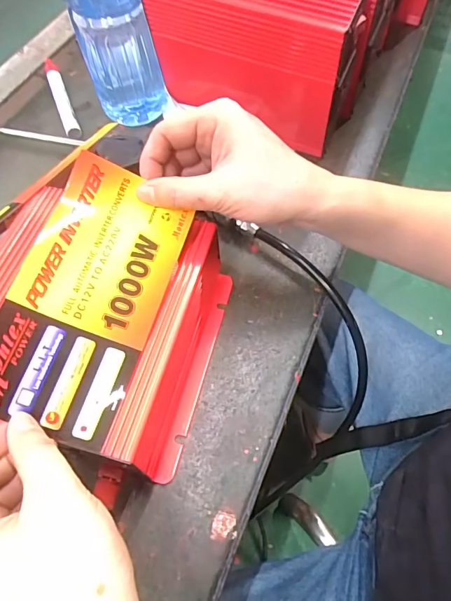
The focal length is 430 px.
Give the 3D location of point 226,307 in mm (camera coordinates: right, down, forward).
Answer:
(1, 6, 346)

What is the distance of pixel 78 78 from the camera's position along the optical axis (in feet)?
1.553

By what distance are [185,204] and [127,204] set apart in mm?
39

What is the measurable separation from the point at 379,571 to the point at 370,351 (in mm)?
268

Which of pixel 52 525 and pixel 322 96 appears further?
pixel 322 96

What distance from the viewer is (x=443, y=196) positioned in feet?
1.032

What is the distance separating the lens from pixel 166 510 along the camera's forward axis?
0.274 m

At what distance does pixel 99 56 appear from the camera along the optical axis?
1.256 feet

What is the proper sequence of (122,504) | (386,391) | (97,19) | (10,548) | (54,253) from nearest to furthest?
(10,548) < (54,253) < (122,504) < (97,19) < (386,391)

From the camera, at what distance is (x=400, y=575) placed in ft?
0.978

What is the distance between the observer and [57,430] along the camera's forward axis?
0.757 feet

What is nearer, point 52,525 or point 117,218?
point 52,525

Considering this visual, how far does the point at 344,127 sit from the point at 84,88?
0.924ft

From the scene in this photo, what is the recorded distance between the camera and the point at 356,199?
0.284m

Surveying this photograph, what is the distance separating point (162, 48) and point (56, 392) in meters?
0.308

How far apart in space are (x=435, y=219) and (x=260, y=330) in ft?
0.483

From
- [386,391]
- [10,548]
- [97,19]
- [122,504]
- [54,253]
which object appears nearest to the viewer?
[10,548]

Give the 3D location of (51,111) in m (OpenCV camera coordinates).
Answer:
(-0.181, -0.198, 0.451)

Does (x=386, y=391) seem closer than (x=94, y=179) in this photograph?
No

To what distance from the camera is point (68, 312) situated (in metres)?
0.249

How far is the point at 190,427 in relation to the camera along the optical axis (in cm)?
30.1

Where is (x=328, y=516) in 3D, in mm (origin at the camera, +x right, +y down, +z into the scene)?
(220, 464, 927)

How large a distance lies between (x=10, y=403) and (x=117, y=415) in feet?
0.179
